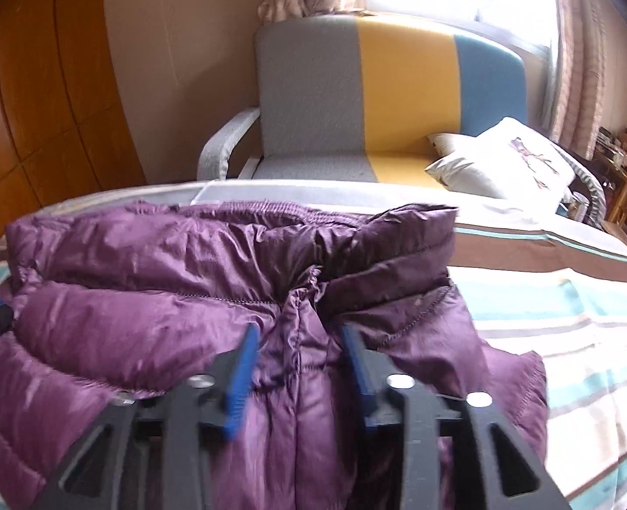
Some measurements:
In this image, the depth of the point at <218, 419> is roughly 2.3 inches.
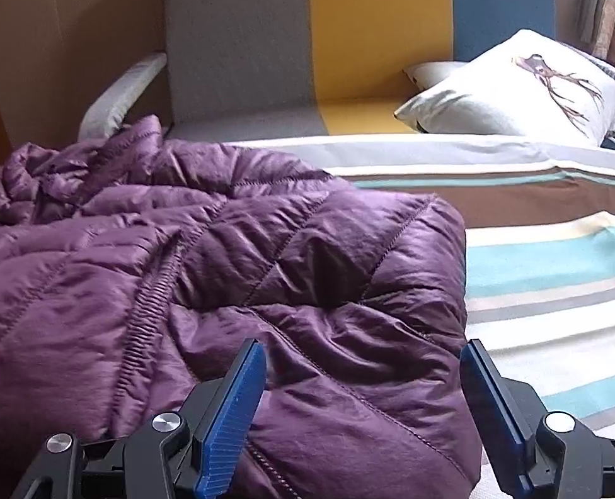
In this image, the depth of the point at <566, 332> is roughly 6.7 inches.
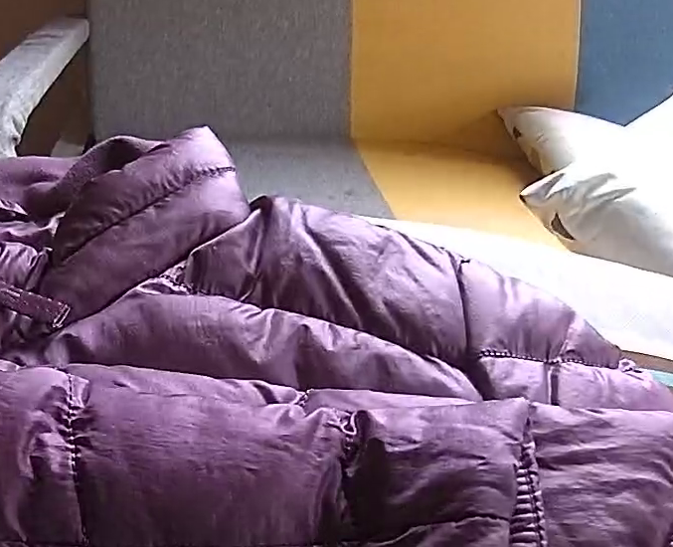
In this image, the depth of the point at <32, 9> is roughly 41.1 inches.
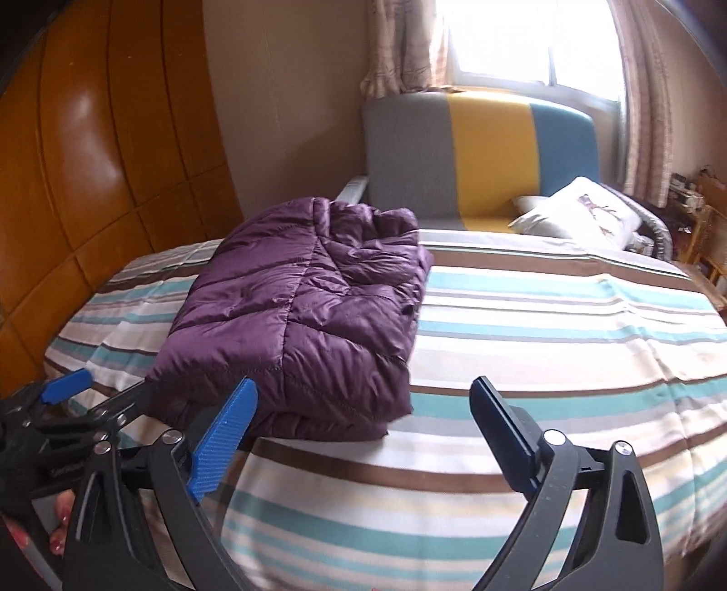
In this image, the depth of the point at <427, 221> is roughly 42.4 inches.
